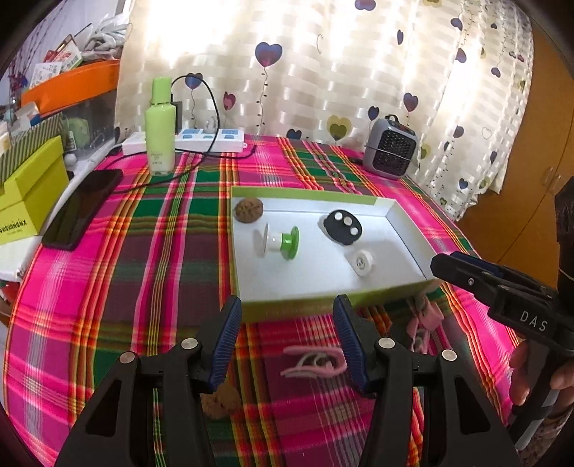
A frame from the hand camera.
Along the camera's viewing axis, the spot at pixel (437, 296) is 232 mm out.
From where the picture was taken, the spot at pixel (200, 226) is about 233 mm away.
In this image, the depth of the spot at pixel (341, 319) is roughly 97 mm.
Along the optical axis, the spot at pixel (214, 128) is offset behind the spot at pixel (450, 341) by 200 mm.
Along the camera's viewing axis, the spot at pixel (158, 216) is 232 mm out.
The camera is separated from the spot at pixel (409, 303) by 217 mm.
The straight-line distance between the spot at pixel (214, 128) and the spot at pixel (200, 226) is 268 mm.
